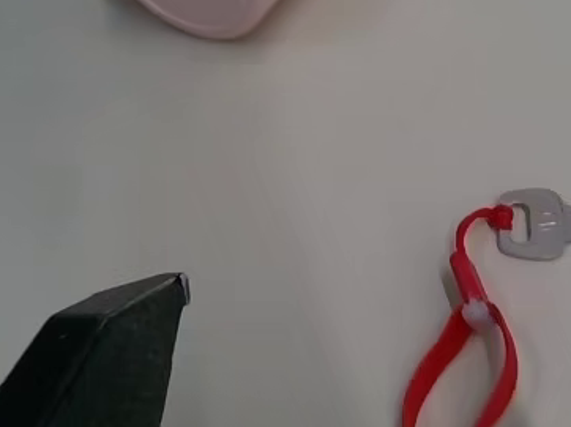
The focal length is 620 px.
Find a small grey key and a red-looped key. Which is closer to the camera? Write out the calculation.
Small grey key: at (556, 224), depth ≈ 17.3 cm
Red-looped key: at (458, 331), depth ≈ 15.3 cm
Depths: 15.3 < 17.3
Answer: red-looped key
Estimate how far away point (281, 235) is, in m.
0.173
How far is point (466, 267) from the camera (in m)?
0.159
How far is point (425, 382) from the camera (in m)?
0.146
